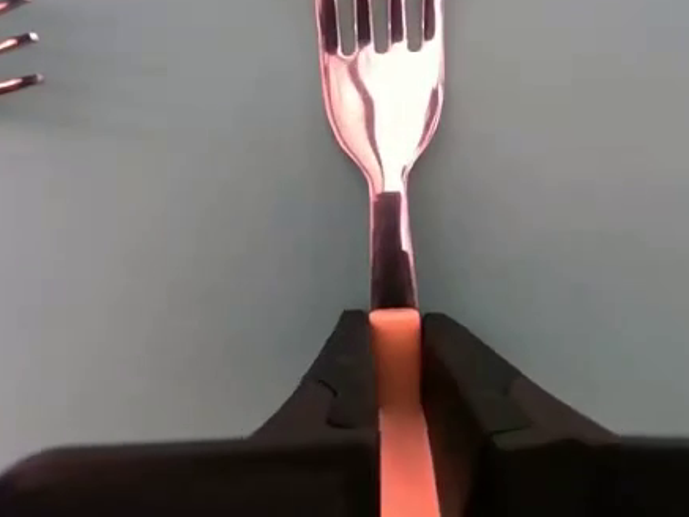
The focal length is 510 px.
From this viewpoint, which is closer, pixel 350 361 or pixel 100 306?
pixel 350 361

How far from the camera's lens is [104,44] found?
94 millimetres

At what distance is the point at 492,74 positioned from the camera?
0.090 m

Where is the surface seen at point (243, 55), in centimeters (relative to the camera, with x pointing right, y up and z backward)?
(-1.8, 3.7, -9.3)

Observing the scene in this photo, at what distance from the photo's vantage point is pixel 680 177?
9.5 centimetres

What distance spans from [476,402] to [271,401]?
0.049 meters

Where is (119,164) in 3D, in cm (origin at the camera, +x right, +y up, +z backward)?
(-4.3, 1.8, -9.7)

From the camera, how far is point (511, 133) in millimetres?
92

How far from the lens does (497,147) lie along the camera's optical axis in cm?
9.3

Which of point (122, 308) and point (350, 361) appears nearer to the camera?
point (350, 361)

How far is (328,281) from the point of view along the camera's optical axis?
99 mm

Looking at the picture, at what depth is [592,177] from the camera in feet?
0.310

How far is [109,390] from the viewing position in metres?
0.104

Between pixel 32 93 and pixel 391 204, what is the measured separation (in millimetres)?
71

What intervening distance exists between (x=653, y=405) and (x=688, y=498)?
0.254ft

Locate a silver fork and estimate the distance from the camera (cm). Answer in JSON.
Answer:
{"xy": [379, 71], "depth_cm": 9.2}

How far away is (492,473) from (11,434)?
100 mm

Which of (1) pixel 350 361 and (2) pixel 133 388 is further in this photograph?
(2) pixel 133 388
